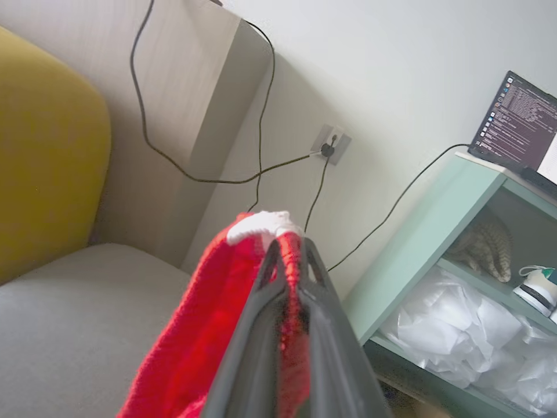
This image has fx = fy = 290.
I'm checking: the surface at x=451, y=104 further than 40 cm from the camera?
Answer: Yes.
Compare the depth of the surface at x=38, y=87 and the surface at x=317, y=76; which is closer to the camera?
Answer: The surface at x=38, y=87 is in front.
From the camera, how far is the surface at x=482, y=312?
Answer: 59.3 cm or so.
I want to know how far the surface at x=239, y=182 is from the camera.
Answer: I'd say 89.0 cm.
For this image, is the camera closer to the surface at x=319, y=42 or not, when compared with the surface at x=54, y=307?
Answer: No.
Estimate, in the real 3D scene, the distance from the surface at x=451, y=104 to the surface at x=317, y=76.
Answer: They're about 39.3 cm apart.
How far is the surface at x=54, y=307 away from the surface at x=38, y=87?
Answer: It comes to 33.1 cm.
